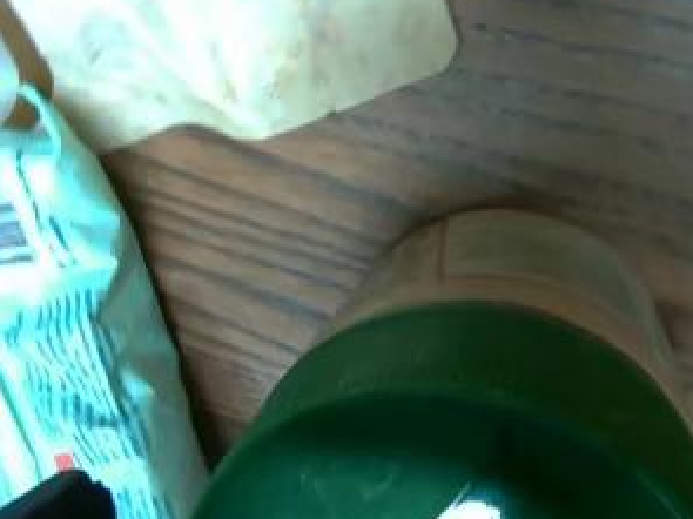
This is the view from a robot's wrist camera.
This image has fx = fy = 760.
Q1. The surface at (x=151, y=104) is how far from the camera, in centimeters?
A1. That's 16.4cm.

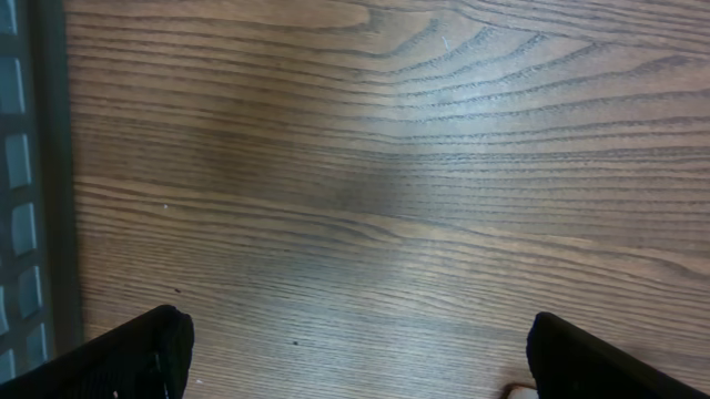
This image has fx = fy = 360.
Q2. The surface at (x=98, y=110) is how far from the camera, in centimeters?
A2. That's 22.2cm.

